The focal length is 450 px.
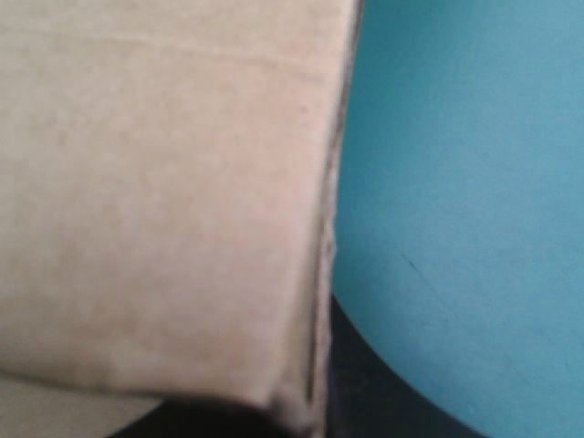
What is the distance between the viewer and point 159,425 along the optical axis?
0.062 m

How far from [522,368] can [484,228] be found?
2.63 inches

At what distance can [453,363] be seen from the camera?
0.215 m

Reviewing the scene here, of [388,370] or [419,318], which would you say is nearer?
[388,370]

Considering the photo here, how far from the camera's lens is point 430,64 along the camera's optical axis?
0.886ft

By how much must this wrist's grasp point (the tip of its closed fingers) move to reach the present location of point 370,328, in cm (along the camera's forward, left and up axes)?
(10.5, -3.8, -3.3)

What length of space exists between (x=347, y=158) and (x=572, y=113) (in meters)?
0.120

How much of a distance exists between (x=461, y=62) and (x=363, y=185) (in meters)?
0.094

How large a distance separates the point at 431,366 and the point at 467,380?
17 mm

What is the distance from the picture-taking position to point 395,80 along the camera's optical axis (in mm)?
272

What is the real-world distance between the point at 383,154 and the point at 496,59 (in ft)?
0.280

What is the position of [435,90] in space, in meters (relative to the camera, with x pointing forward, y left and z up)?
(0.264, -0.084, 0.062)

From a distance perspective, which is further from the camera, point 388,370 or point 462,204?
point 462,204

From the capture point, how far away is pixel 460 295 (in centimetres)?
22.4

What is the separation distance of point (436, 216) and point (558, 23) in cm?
13.6

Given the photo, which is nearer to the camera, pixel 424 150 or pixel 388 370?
pixel 388 370

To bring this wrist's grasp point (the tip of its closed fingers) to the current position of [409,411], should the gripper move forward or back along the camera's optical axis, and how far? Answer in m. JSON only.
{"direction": "back", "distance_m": 0.056}

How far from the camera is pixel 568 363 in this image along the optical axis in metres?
0.205

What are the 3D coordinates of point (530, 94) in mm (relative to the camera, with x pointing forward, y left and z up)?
(249, -131, 57)

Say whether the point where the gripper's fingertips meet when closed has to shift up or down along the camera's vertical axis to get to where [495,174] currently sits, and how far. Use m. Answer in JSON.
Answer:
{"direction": "up", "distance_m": 0.044}

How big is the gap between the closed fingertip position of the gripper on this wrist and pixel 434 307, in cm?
12.5

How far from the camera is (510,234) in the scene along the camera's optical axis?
0.747 feet

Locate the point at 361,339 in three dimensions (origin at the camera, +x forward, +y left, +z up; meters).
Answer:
(0.089, -0.014, -0.028)

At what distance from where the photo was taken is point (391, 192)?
24.9cm

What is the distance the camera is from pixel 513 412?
0.667ft
